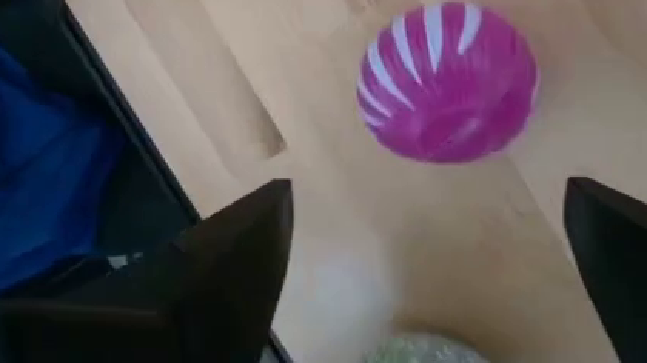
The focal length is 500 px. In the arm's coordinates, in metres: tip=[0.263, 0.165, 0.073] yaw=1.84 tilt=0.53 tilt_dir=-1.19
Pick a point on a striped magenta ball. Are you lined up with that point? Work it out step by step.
Striped magenta ball: pixel (444, 83)
Spot straight below the gripper: (483, 135)
Error right in the image ≈ -0.010 m
Error up in the image ≈ 0.015 m
Image right, in the arm's axes = (cos(yaw), sin(yaw)) = (cos(1.84), sin(1.84)) = (-0.266, 0.964)
Image up, in the arm's axes = (-sin(yaw), cos(yaw)) = (-0.964, -0.266)
Move = error right * image right + error up * image up = -0.010 * (-0.266, 0.964) + 0.015 * (-0.964, -0.266) = (-0.012, -0.014) m
Target = tip + move = (0.263, 0.165) + (-0.012, -0.014) = (0.251, 0.151) m
Length of the move = sqrt((-0.012)^2 + (-0.014)^2) = 0.018 m
Lined up (within 0.02 m)? 0.018 < 0.02, so yes
